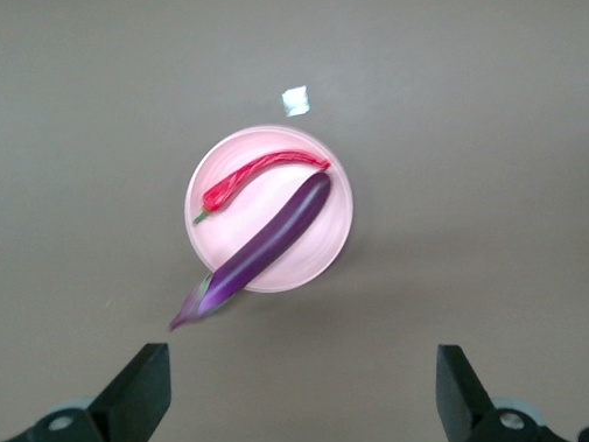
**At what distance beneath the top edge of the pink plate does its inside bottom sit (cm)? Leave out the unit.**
1.9

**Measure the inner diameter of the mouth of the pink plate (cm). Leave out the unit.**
18.7

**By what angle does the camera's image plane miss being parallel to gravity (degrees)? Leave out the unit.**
81

